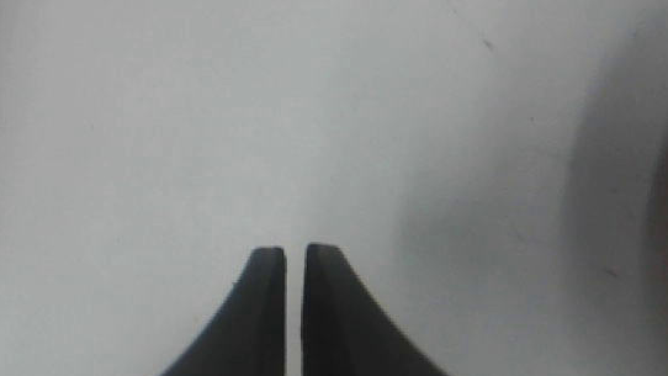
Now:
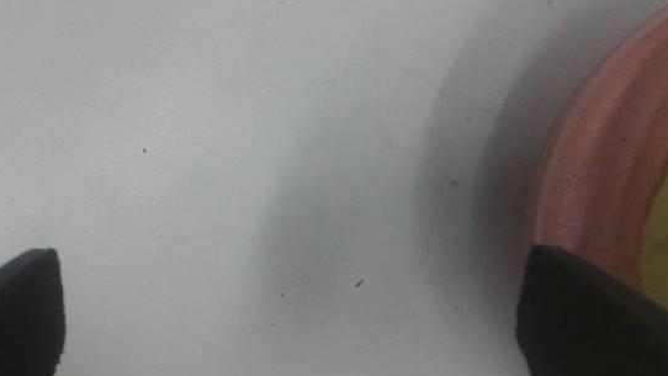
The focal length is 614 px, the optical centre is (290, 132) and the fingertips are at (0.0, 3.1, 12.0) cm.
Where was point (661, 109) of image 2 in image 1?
out of view
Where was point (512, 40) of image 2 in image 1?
[651, 84]
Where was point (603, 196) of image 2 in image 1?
out of view
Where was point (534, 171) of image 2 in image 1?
out of view
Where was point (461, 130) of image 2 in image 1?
[607, 205]
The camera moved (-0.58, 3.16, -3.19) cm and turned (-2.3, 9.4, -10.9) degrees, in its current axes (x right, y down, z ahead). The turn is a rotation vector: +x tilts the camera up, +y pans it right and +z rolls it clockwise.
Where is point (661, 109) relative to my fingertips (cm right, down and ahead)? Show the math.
In image 1: out of view, so can't triangulate
Depth ≈ 23.6 cm
Right of the camera ≈ 14.1 cm
Down from the camera ≈ -0.9 cm
Offset = (right, down, depth) - fingertips = (14.1, -0.9, 23.6) - (0.0, 3.1, 12.0) = (14.1, -4.0, 11.6) cm
Between the fingers? no
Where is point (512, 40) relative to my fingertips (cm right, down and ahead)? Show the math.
In image 1: (651, 84)
Lens distortion: small
Corrected for the turn = (651, 84) rotated by (2.3, -9.4, 10.9) degrees = (532, 119)
Disparity in y = 119 - 40 = 79 px
Pixels from centre = 119 - 132 = -13 px
Depth = (focal length · move down - pixels from centre · move ahead) / disparity = (614 · 3.16 - (-13) · (-3.19)) / 79 = (1940.24 - 41.47) / 79 = 1898.77 / 79 = 24.0 cm
Right of the camera = (x - centre x) · depth / focal length = (512 - 290) · 24.0 / 614 = 8.7 cm
Down from the camera = (y - centre y) · depth / focal length = (40 - 132) · 24.0 / 614 = -3.6 cm
Offset = (right, down, depth) - fingertips = (8.7, -3.6, 24.0) - (0.0, 3.1, 12.0) = (8.7, -6.7, 12.0) cm
Between the fingers? no
